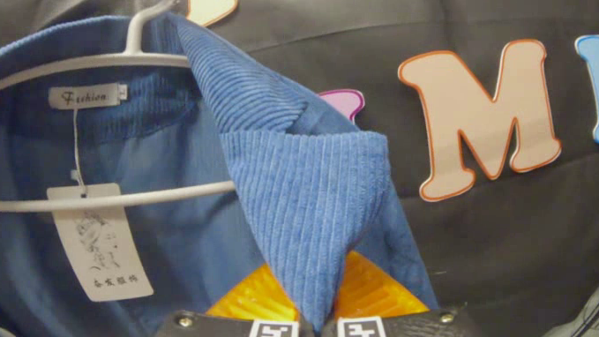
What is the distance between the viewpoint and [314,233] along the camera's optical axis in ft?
0.354

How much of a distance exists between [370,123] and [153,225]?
1.402 ft

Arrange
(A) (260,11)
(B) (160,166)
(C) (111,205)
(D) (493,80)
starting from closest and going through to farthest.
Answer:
1. (C) (111,205)
2. (B) (160,166)
3. (D) (493,80)
4. (A) (260,11)

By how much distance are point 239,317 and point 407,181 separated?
47.3 centimetres

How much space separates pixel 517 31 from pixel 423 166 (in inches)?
16.19

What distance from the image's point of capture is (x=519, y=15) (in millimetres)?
399

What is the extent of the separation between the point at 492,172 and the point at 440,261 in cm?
23.0

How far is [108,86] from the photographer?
0.493ft

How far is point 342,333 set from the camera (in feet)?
0.230

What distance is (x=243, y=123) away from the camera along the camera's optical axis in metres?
0.130

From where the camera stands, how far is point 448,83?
1.455 feet

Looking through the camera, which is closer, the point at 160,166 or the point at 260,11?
the point at 160,166

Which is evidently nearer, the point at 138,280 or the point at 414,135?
the point at 138,280

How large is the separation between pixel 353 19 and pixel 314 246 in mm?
542

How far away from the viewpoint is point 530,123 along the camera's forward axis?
42.7 centimetres

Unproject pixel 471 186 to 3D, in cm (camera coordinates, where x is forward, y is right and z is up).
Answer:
(47.7, 33.2, -5.3)

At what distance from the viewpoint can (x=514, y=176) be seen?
0.458 meters

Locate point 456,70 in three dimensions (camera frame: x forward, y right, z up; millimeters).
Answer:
(436, 294, 198)

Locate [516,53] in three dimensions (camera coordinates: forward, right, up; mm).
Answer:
(409, 454, 250)

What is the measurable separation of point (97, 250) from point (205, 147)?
0.357ft

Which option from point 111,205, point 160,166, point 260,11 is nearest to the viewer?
point 111,205

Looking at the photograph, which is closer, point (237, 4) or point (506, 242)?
point (506, 242)

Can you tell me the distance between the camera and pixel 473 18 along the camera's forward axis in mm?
430
